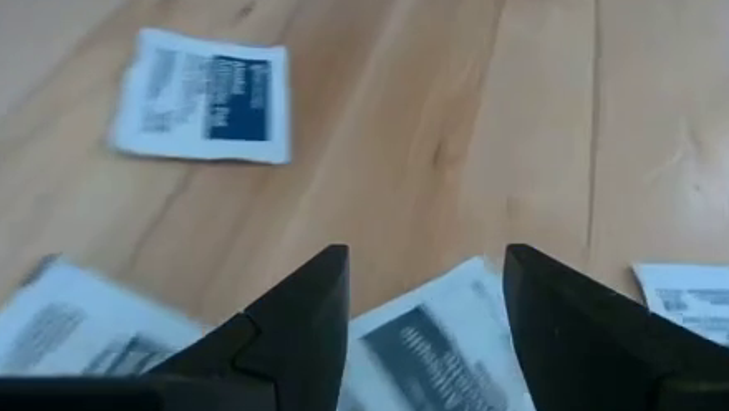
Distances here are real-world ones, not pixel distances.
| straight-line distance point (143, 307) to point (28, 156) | 5.7 centimeters |
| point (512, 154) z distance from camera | 18.5 centimeters |
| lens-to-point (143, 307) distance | 12.8 centimeters |
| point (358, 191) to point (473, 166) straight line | 4.2 centimeters |
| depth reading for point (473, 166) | 17.8 centimeters |
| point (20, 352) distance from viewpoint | 11.8 centimeters |
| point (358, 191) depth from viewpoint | 16.2 centimeters |
